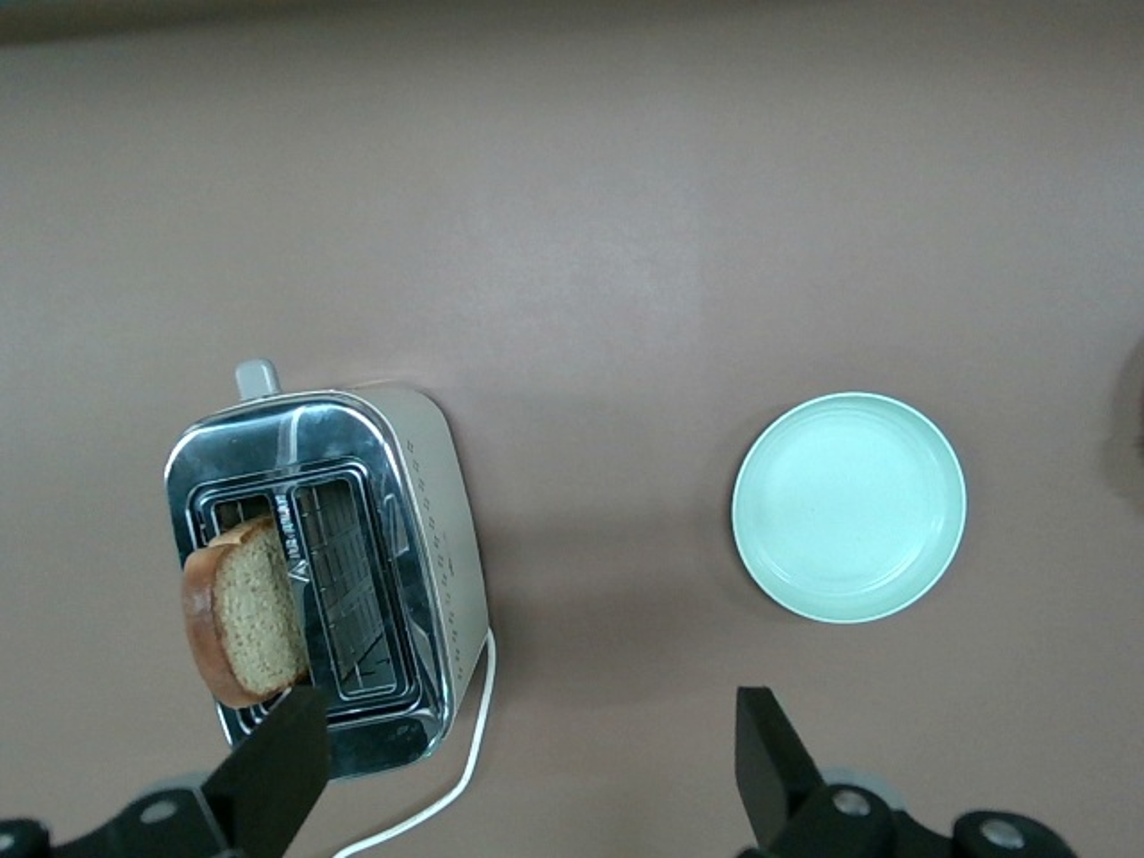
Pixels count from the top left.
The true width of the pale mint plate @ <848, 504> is 19.8 cm.
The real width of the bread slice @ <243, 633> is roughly 6.7 cm.
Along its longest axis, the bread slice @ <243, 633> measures 10.1 cm.
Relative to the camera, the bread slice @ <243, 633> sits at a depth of 40.7 cm.
